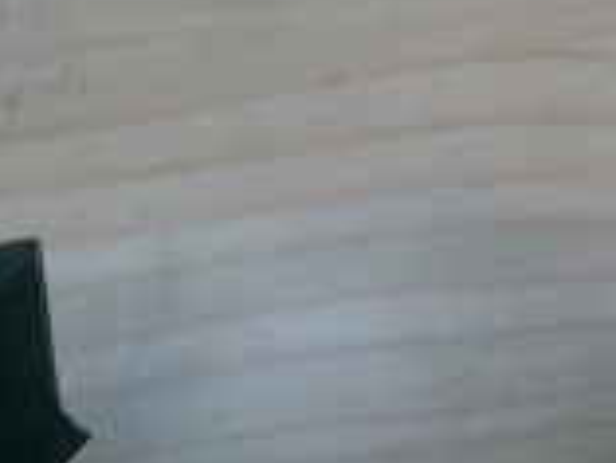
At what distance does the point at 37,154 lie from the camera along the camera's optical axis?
14.3 cm

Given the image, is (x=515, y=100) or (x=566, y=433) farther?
(x=515, y=100)

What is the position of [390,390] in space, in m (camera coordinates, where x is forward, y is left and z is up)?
(0.117, -0.012, -0.022)

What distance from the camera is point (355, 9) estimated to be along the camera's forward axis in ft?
0.504

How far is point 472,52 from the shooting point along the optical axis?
0.479ft

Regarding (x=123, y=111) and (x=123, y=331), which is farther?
(x=123, y=111)

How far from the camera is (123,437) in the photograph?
0.385 ft

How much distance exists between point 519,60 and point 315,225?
4.7 cm

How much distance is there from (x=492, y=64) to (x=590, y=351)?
0.176 ft

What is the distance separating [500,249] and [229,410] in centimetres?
4.6

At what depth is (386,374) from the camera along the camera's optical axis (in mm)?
118

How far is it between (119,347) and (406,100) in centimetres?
6.0

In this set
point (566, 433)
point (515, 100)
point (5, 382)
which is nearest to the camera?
point (5, 382)

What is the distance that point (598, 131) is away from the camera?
135 mm

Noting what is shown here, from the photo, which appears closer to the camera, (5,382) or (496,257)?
(5,382)

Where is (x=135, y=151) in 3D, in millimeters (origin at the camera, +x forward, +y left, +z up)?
(141, 27, 13)

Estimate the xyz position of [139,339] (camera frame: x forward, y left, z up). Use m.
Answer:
(0.124, 0.024, -0.016)

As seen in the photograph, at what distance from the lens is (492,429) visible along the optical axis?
4.44 inches

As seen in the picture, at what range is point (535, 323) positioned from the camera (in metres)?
0.120

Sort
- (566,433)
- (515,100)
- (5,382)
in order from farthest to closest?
(515,100) > (566,433) > (5,382)

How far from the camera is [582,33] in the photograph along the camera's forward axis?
146 millimetres

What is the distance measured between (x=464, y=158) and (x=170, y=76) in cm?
5.2
